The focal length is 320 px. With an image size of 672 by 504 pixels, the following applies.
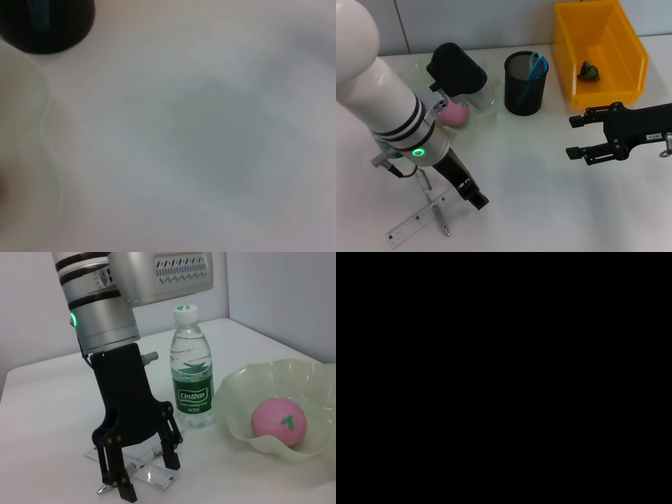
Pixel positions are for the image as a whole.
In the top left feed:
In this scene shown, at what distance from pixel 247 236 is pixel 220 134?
0.08 metres

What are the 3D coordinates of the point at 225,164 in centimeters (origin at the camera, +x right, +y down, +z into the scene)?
(4.7, 2.9, 24.5)

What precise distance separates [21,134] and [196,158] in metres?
0.12

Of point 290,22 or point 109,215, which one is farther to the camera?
point 290,22

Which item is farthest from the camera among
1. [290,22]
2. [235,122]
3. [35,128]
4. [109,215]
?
[290,22]

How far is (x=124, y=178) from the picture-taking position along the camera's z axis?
233mm

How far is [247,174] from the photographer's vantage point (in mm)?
245

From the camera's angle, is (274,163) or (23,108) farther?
(274,163)

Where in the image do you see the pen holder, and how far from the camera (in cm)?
[48, 27], 22.9 cm

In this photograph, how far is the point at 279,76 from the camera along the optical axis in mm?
274

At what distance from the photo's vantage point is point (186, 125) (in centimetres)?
25.1

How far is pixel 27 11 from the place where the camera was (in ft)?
0.70

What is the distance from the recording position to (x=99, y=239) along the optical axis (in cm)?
21.9

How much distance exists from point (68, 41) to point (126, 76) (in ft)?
0.17

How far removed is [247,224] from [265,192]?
0.091ft

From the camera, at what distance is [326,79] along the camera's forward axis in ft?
0.92

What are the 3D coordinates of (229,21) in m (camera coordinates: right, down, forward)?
(0.058, -0.094, 0.285)

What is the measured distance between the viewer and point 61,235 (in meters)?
0.22
